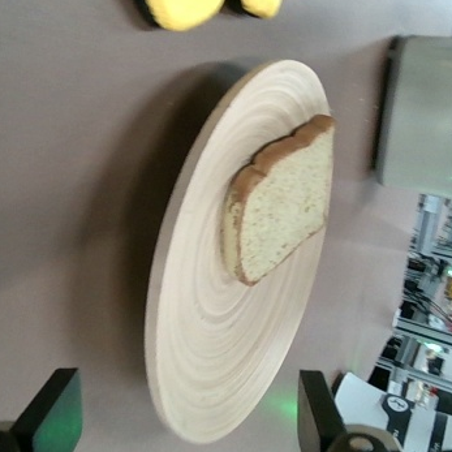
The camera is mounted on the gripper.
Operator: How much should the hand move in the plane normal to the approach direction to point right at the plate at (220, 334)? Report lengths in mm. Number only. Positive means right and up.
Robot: (10, -56)
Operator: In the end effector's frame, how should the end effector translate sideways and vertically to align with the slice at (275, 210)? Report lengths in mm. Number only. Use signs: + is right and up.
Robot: (55, 48)
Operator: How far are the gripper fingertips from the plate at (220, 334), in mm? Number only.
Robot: 260
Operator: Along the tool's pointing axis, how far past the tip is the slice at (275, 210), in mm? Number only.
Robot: 252
